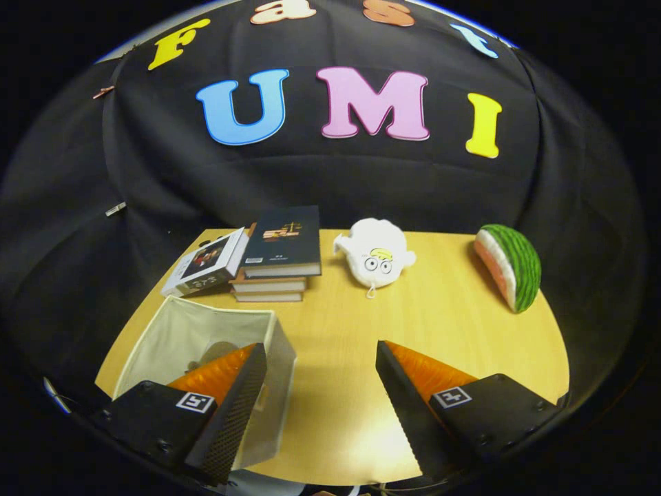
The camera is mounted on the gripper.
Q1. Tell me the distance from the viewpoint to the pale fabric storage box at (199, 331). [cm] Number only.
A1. 33.5

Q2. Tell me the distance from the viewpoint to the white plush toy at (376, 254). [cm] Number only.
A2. 48.7

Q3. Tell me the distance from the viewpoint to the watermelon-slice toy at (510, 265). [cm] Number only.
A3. 41.2

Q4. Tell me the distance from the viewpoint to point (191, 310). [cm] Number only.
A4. 30.4

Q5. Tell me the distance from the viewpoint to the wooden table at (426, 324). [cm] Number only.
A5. 41.4

